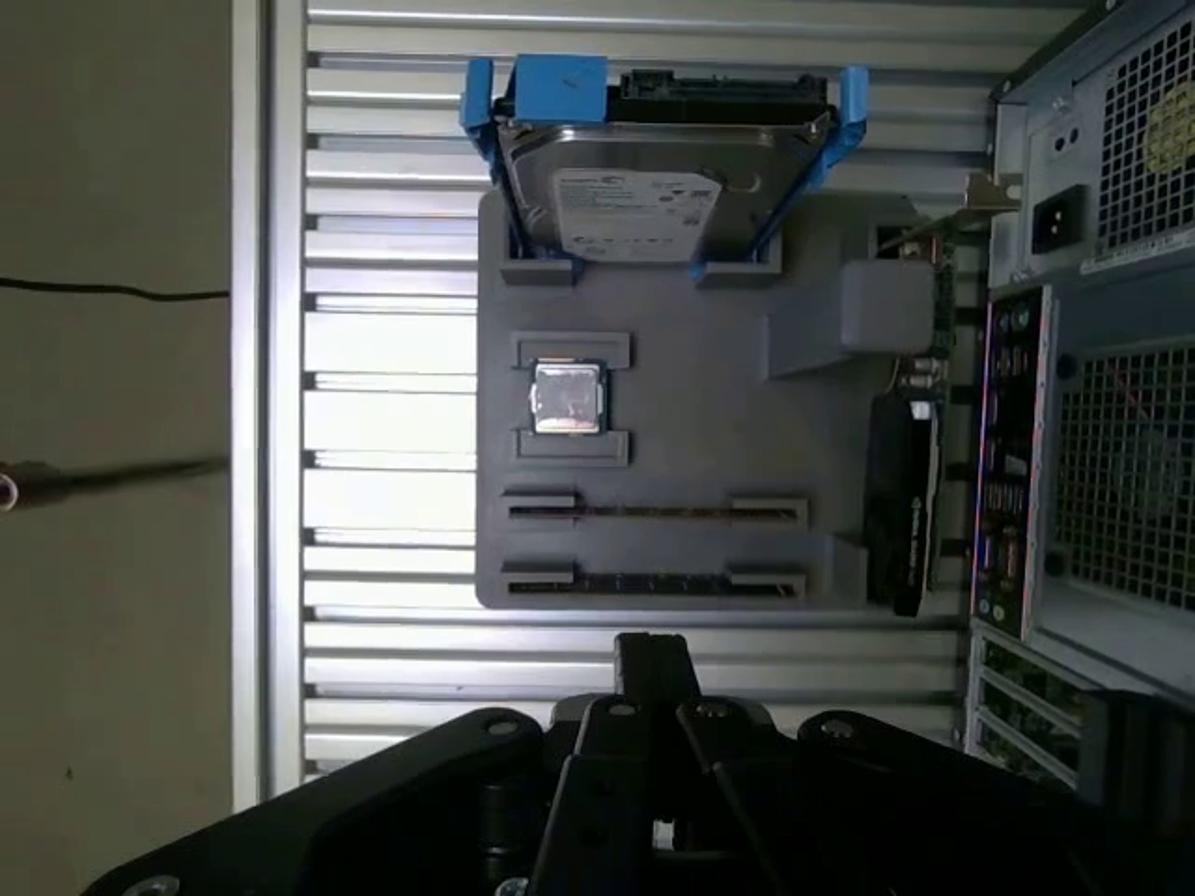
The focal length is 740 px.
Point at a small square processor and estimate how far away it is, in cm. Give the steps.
Position in the image: (566, 387)
Edges: (531, 397), (605, 397)
Size in pixels = 605 - 531 = 74 px
Real size ≈ 3.5 cm
Distance from the camera = focal length · real size / size in pixels = 740 · 3.5 / 74 = 35.0 cm
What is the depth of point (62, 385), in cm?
116.3
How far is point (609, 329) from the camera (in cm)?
36.0
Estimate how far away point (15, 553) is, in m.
1.16
